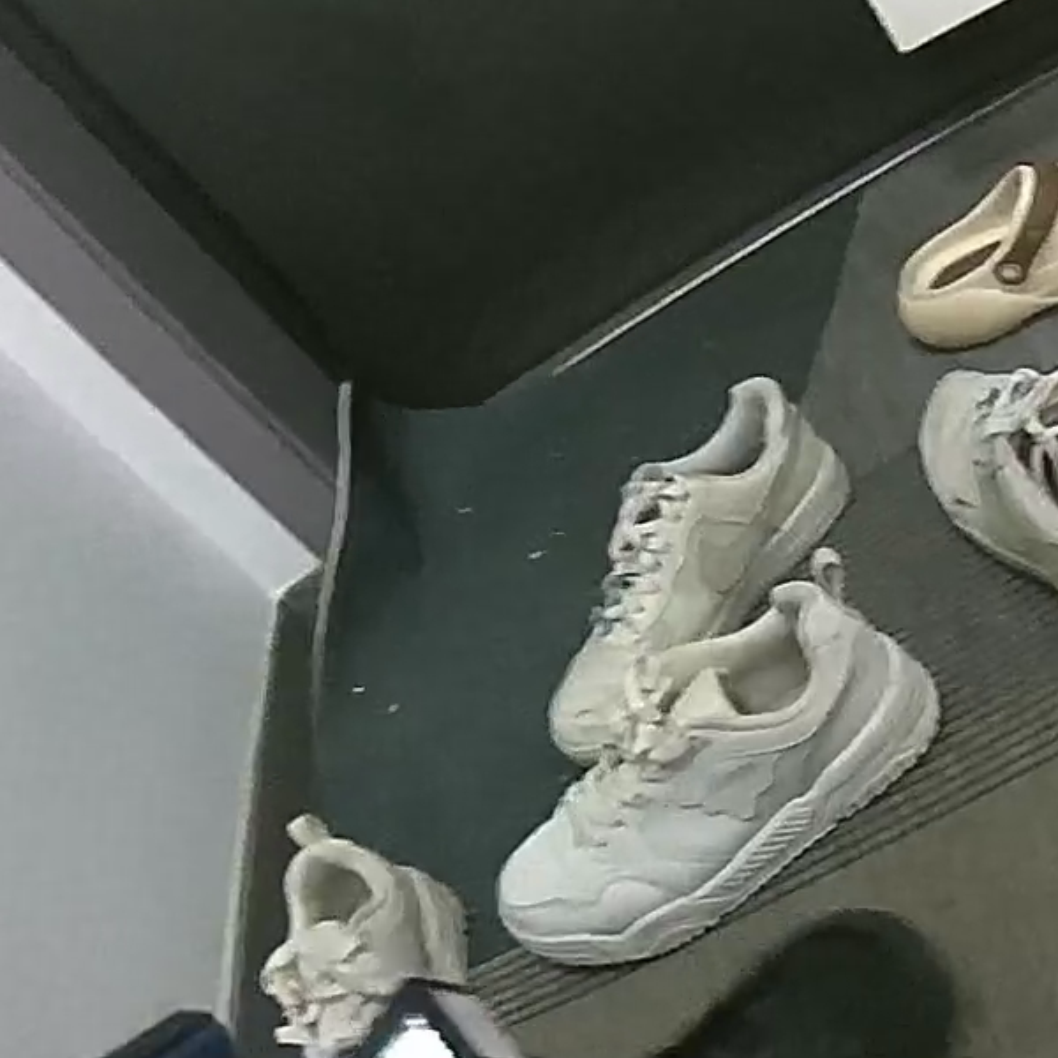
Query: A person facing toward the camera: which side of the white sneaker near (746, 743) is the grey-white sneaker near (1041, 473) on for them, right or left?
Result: left
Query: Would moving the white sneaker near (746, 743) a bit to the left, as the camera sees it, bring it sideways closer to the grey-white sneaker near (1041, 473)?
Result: no
